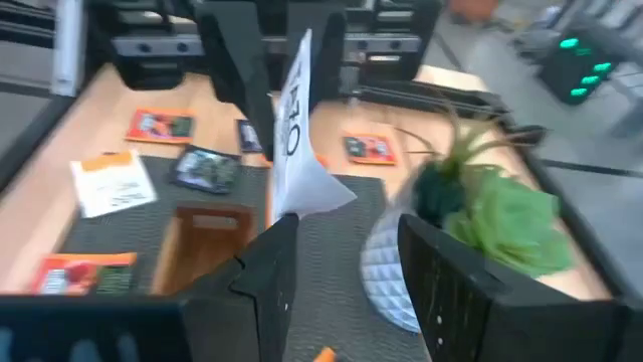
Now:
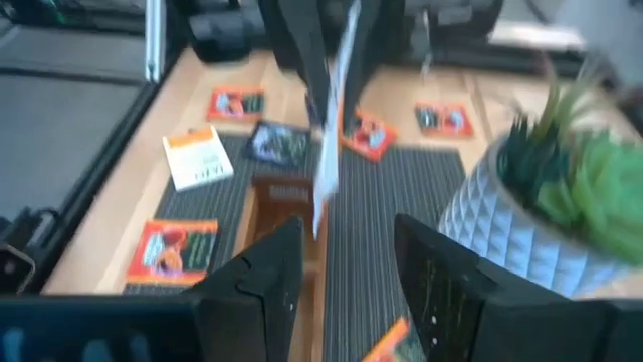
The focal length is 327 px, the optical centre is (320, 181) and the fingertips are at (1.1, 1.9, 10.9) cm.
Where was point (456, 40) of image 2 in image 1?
[382, 78]
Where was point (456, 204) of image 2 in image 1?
[378, 232]
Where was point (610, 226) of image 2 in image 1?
[502, 254]
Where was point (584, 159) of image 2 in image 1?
[480, 193]
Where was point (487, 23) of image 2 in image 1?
[412, 64]
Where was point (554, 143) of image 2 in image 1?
[456, 177]
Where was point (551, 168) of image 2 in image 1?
[453, 200]
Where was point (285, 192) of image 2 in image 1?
[211, 222]
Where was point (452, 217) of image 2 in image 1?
[374, 245]
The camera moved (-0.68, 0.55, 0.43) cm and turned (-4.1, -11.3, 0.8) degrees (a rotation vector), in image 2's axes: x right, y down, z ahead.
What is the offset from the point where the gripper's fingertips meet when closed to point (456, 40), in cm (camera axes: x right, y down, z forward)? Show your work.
Match in image 1: (382, 78)
Lens distortion: small, but the point shifts too little to triangulate reliably
Depth by eye ~ 20.3 cm
Right of the camera ~ 8.6 cm
Down from the camera ~ -8.8 cm
From the fingertips = (right, down, depth) - fingertips = (8.6, -8.8, 20.3) - (1.1, 1.9, 10.9) = (7.5, -10.7, 9.4) cm
Is that point where the fingertips would close? no
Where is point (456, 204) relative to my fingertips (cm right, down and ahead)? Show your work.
Match in image 1: (378, 232)
Lens distortion: small
With the camera's turn undone = (378, 232) rotated by (4.1, 11.3, -0.8) degrees = (448, 209)
Disparity in x = 448 - 456 = -8 px, too small to triangulate
Depth by eye ~ 30.4 cm
Right of the camera ~ 12.8 cm
Down from the camera ~ 2.2 cm
From the fingertips = (right, down, depth) - fingertips = (12.8, 2.2, 30.4) - (1.1, 1.9, 10.9) = (11.7, 0.3, 19.5) cm
Is that point where the fingertips would close? no
